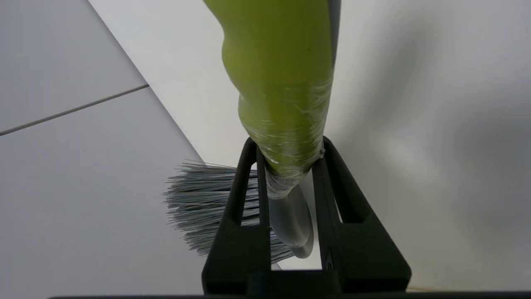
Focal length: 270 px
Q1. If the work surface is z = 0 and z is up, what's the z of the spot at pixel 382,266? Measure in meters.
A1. 0.103 meters.

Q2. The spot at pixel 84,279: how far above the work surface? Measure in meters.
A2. 0.169 meters.

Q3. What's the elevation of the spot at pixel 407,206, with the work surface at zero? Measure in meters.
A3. 0.000 meters.

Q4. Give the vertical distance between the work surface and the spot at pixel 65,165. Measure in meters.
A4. 0.129 meters.

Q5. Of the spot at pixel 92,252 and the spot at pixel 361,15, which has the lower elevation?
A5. The spot at pixel 361,15.

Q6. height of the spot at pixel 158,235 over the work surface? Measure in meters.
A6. 0.096 meters.

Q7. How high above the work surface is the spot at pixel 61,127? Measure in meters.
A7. 0.112 meters.

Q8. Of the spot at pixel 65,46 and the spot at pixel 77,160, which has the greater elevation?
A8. The spot at pixel 77,160.

